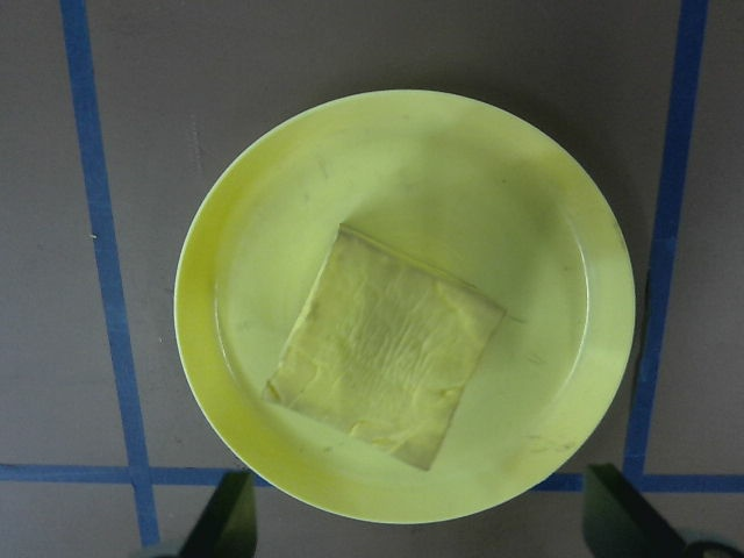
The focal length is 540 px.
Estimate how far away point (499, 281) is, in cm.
23.1
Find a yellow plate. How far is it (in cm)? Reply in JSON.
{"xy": [440, 174], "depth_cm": 21.9}
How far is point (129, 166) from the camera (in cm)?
22.6
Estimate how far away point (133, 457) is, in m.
0.27
